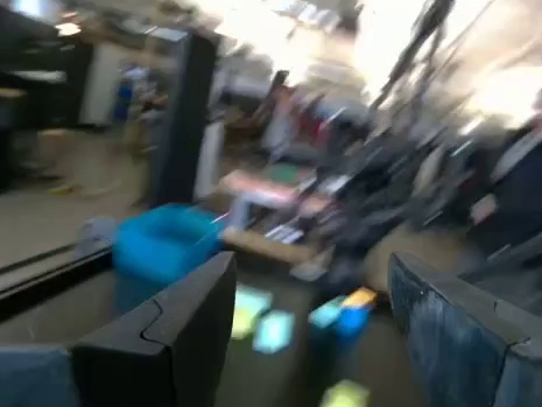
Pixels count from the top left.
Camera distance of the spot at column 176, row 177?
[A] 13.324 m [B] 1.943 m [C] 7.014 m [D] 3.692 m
[D] 3.692 m
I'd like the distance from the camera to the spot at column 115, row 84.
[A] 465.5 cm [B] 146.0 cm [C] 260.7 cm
[A] 465.5 cm
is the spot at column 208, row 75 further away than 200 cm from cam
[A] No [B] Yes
[B] Yes
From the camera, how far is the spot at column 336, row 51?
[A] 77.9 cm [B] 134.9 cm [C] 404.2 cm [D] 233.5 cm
[C] 404.2 cm
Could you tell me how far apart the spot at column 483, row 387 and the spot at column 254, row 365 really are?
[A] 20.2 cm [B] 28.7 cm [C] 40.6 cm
[C] 40.6 cm
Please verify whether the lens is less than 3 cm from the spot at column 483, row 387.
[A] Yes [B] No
[B] No
